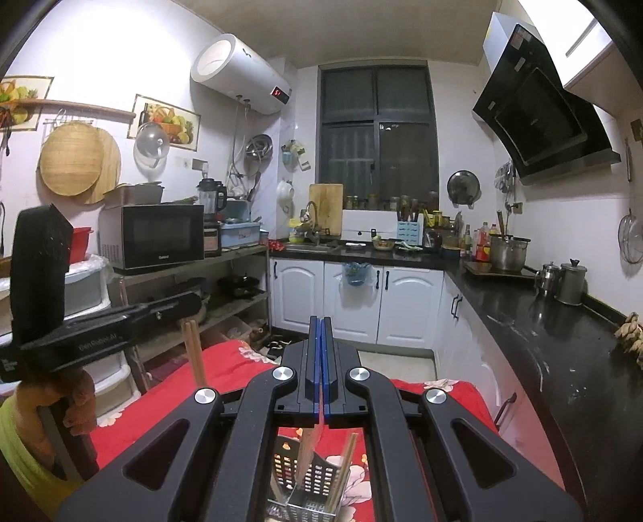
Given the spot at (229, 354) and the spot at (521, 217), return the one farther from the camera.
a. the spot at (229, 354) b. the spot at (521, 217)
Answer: b. the spot at (521, 217)
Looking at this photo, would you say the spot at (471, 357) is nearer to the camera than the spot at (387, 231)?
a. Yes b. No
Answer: a. Yes
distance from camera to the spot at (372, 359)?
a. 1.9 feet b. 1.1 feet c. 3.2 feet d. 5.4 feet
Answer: d. 5.4 feet
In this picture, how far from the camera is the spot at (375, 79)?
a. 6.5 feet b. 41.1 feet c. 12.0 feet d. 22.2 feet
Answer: a. 6.5 feet
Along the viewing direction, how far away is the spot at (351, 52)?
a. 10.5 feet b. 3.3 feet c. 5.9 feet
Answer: c. 5.9 feet
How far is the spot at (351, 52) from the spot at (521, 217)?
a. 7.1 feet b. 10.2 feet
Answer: a. 7.1 feet
